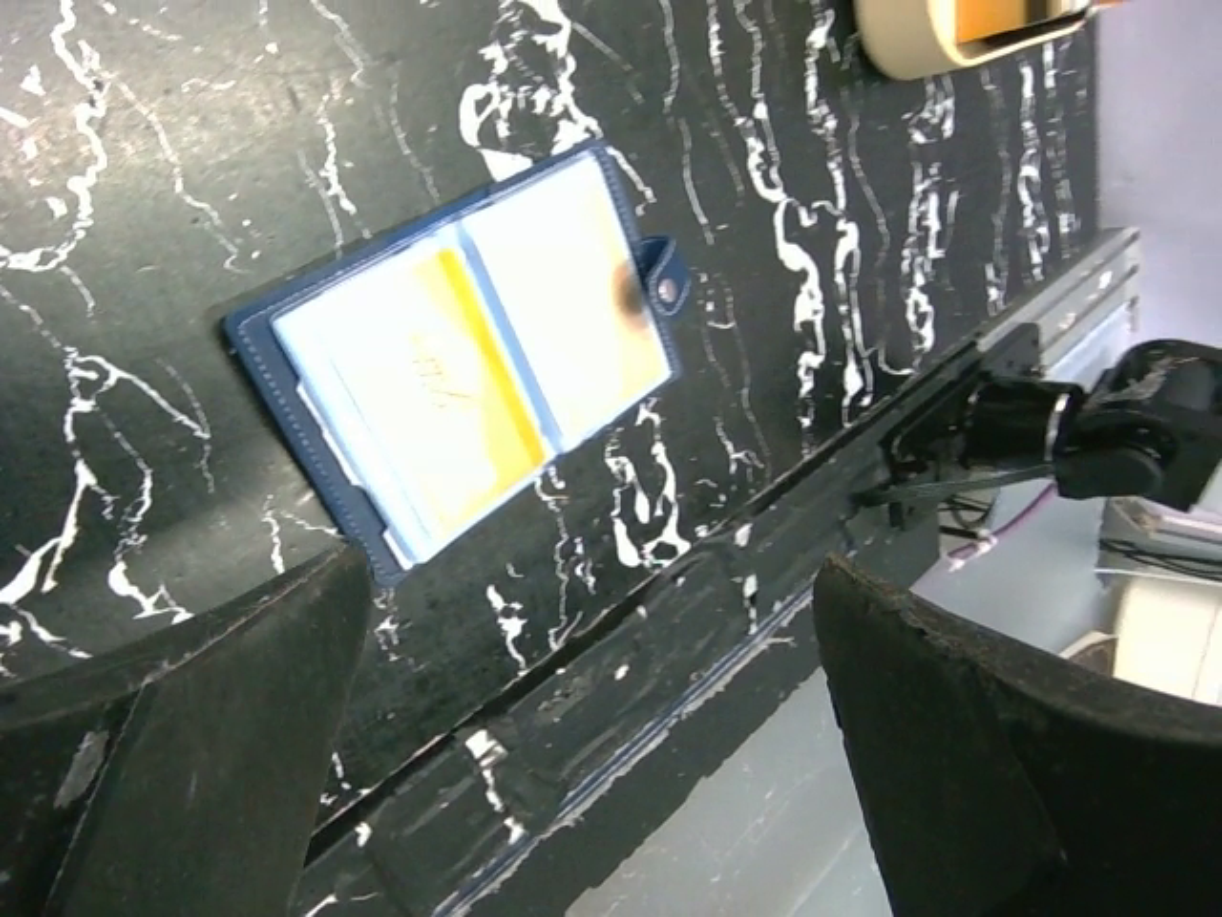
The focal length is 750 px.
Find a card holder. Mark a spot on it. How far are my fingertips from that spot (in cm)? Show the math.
Where the fingertips would meet: pixel (588, 559), depth ≈ 14.9 cm
Card holder: pixel (430, 367), depth ≈ 24.8 cm
Ahead = object depth − fingertip depth = 24.8 − 14.9 = 9.9 cm
Right of the fingertips ≈ -5.3 cm
Down from the fingertips ≈ -5.1 cm
Total distance = √(ahead² + right² + down²) = √(9.9² + (-5.3)² + (-5.1)²) = 12.3 cm
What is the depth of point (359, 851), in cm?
27.9
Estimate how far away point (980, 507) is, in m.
0.54
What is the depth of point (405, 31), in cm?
23.7
